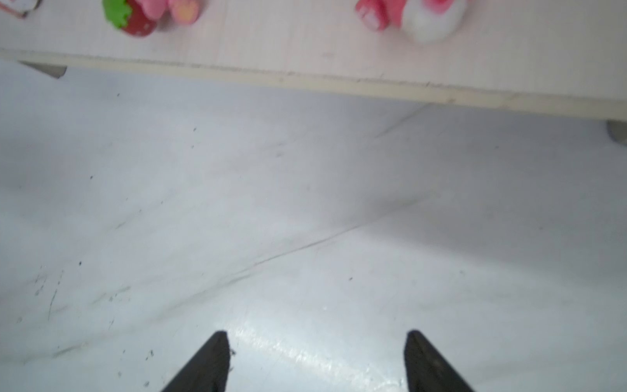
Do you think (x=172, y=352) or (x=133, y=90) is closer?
(x=172, y=352)

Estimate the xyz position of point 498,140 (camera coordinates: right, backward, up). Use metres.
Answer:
(0.114, -0.160, 0.032)

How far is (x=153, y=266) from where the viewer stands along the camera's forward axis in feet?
0.732

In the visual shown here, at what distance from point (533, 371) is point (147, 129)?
32.4cm

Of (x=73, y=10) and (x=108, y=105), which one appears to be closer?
(x=73, y=10)

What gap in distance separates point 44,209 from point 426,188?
35.2 cm

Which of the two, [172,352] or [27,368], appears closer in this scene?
[172,352]

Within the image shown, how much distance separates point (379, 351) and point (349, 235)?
0.074 metres

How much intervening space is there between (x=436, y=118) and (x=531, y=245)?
9.1 cm

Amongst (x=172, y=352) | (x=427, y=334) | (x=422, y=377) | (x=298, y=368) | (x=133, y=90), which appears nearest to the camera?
(x=422, y=377)

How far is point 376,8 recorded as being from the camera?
0.108 meters

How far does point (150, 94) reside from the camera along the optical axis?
0.766 feet

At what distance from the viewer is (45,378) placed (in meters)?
0.249

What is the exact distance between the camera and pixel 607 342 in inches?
5.56

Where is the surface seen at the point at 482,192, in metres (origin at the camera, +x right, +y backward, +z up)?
(0.106, -0.161, 0.002)

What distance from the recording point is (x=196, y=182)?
0.216 m

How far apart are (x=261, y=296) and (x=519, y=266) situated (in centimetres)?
17.0

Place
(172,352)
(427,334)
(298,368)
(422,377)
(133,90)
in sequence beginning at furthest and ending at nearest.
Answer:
1. (133,90)
2. (172,352)
3. (298,368)
4. (427,334)
5. (422,377)

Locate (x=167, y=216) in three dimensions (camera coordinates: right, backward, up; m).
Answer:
(-0.123, -0.222, -0.016)

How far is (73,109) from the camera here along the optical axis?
25.7 cm

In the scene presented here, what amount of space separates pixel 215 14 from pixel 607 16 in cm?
16.9

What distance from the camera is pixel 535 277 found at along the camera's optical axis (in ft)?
0.497

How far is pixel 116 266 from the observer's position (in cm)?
23.3
